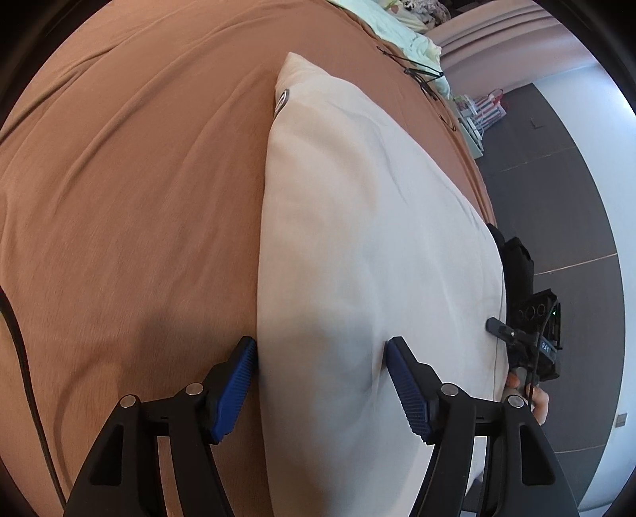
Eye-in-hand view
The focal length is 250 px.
Who is nearer to the camera, the point at 222,218 or the point at 119,215?
1. the point at 119,215 2. the point at 222,218
-> 1
Taking depth into account, what's the distance between the point at 222,218 and the point at 189,259?
1. 29 mm 2. 48 mm
-> 1
Estimate the camera's range to the point at 172,119.
1. 50 mm 2. 107 mm
-> 2
camera distance: the point at 397,85 less than the point at 189,259?
1. No 2. Yes
-> 1
